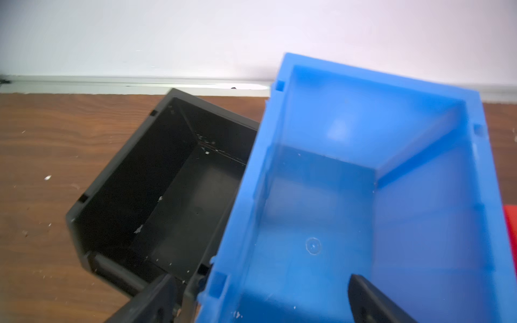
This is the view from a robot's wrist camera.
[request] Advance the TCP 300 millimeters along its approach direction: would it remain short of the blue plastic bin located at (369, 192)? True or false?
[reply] false
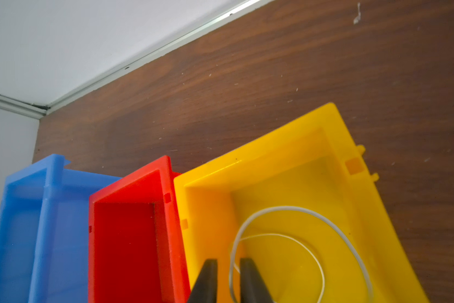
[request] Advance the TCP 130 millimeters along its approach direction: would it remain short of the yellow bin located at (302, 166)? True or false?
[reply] false
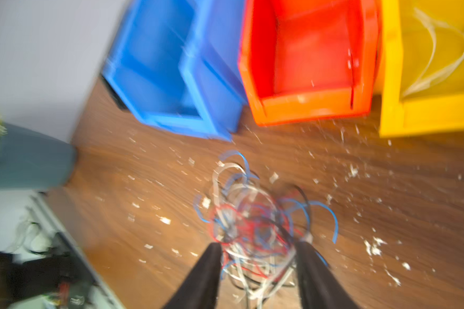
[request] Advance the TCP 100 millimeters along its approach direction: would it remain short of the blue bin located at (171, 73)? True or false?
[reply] true
